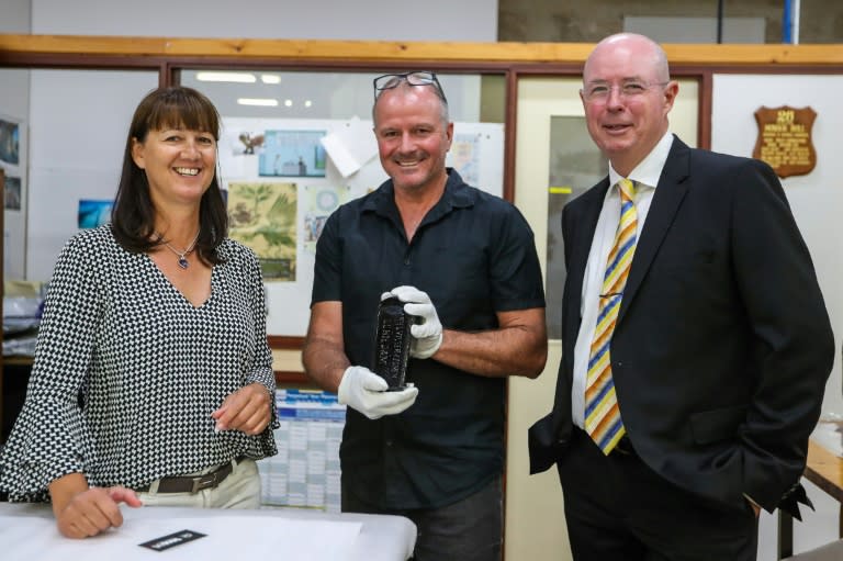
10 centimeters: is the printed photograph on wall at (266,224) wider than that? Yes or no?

yes

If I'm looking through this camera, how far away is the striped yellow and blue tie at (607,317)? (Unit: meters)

The striped yellow and blue tie at (607,317) is at a depth of 2.291 meters.

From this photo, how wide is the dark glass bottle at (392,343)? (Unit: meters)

Side to side, the width of the dark glass bottle at (392,343) is about 0.065 meters.

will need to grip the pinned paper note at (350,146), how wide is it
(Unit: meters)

From the image, the width of the pinned paper note at (350,146) is estimated at 0.140 meters.

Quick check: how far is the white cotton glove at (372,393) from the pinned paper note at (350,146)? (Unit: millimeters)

The vector from the white cotton glove at (372,393) to the pinned paper note at (350,146) has a length of 1540 millimeters.

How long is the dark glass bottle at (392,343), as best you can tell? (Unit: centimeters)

The longest side of the dark glass bottle at (392,343) is approximately 17.8 centimeters.

